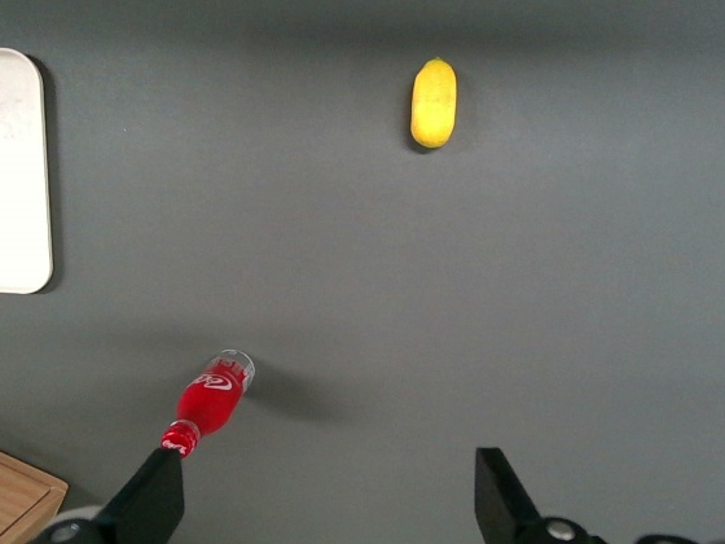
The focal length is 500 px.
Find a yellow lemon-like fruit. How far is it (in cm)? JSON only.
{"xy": [433, 95], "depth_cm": 50.3}
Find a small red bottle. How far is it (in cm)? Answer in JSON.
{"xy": [209, 402], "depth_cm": 47.9}
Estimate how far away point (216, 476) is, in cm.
63.3
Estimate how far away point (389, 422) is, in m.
0.619
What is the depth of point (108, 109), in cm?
55.1
